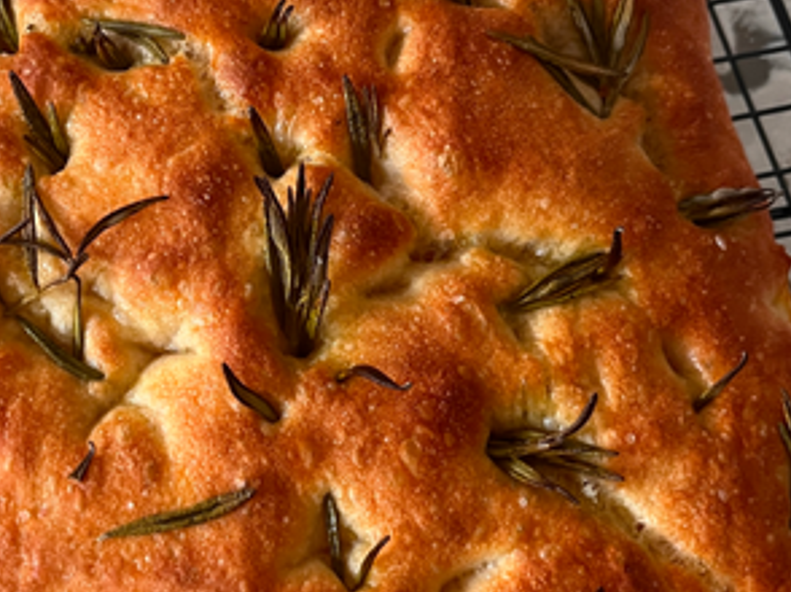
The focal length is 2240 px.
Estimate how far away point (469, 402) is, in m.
0.479
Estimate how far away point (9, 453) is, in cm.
47.0
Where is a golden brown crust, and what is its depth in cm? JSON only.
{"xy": [200, 442], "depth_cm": 47.1}
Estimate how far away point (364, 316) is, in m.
0.485
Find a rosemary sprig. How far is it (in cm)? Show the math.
Position in the image: (297, 259)
Endpoints: (299, 165), (302, 356)
Size in pixels = sqrt((302 - 299)^2 + (356 - 165)^2) = 191 px
Actual size: about 4.1 cm
Distance from the camera = focal length * actual size / size in pixels = 2240 * 4.1 / 191 = 48.1 cm
